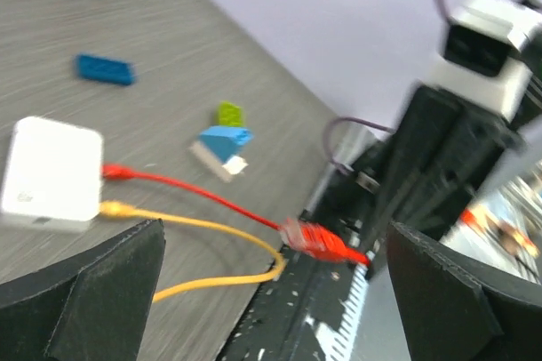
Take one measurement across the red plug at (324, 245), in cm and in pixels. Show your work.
True size: about 1.4 cm
Edge pixels: (319, 259), (330, 232)
Size in pixels = sqrt((330 - 319)^2 + (259 - 232)^2) = 29 px
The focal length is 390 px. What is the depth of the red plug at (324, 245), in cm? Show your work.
Depth = focal length * true size / size in pixels = 390 * 1.4 / 29 = 18.8 cm
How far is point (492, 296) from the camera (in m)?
0.073
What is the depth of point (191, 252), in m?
0.391
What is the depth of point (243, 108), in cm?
60.5
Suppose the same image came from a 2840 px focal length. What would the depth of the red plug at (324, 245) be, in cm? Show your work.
Depth = focal length * true size / size in pixels = 2840 * 1.4 / 29 = 137.1 cm
